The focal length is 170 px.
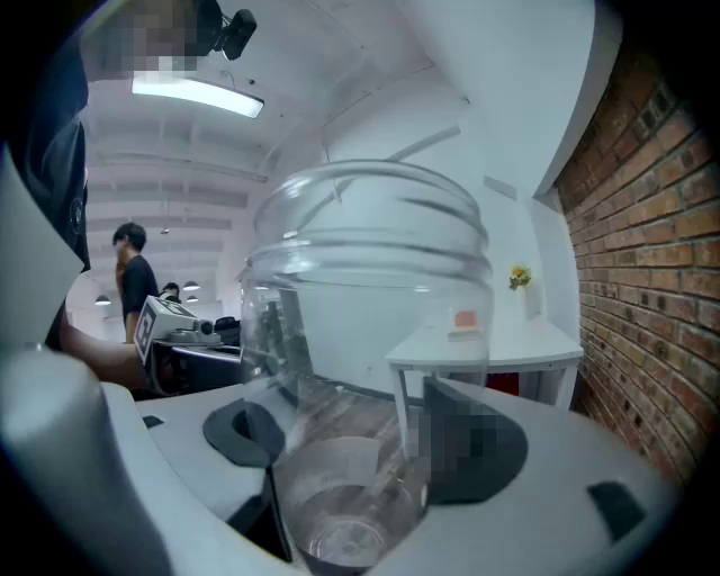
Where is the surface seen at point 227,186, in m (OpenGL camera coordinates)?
(-2.772, 2.156, -2.693)

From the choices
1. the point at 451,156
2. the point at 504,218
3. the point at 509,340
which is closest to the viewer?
the point at 509,340

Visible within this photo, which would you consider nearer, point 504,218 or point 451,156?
point 504,218

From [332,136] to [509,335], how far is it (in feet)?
7.927

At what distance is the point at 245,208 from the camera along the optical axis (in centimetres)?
320.1

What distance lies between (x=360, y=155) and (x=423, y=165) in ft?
2.070

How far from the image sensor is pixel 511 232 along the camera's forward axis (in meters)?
0.818

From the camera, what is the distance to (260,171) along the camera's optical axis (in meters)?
2.283

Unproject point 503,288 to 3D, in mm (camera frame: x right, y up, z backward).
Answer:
(892, 4, -880)

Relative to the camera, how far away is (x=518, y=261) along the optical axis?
2.660ft

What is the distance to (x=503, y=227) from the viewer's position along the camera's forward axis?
845 mm

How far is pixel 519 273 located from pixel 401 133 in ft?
4.595

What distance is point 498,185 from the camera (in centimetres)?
75.0

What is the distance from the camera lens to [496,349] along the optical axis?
0.723 m

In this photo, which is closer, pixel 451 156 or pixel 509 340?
pixel 509 340

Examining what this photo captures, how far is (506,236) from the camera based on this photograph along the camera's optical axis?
84.0 centimetres

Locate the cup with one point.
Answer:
(366, 294)

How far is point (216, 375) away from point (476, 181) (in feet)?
4.742
